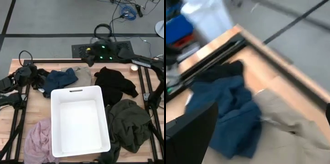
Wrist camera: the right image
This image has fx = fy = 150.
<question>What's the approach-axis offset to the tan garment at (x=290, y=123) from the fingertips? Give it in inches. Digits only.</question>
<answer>6.8</answer>
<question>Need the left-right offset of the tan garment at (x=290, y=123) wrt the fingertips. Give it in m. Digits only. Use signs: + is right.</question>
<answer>0.057</answer>
